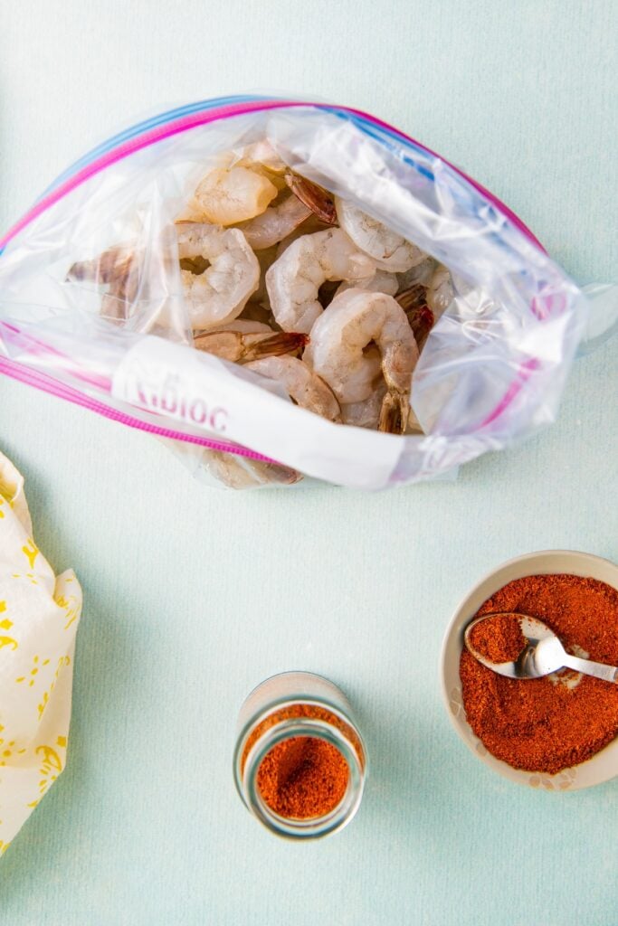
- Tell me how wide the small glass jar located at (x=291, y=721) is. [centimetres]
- 5.1 cm.
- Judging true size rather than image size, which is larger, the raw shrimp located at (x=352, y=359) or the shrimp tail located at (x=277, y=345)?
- The raw shrimp.
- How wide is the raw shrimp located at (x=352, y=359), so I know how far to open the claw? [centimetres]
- 4.0 cm.
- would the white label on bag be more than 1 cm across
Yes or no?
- Yes.
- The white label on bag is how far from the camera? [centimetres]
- 46.0 cm.
